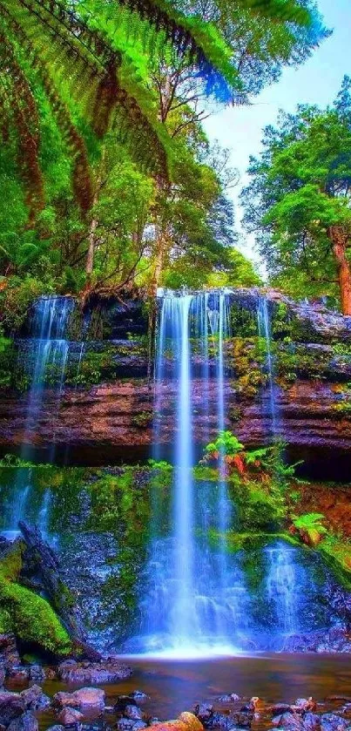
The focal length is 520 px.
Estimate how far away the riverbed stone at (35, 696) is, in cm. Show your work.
Edges: (21, 697), (49, 698)
Real size ≈ 21.8 cm
Apparent size = sqrt((49 - 21)^2 + (698 - 697)^2) = 28 px
Distance from the camera = focal length * real size / apparent size = 520 * 21.8 / 28 = 404.9 cm
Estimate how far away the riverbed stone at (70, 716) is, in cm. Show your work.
Edges: (57, 716), (83, 716)
Real size ≈ 18.3 cm
Apparent size = 83 - 57 = 26 px
Distance from the camera = focal length * real size / apparent size = 520 * 18.3 / 26 = 366.0 cm
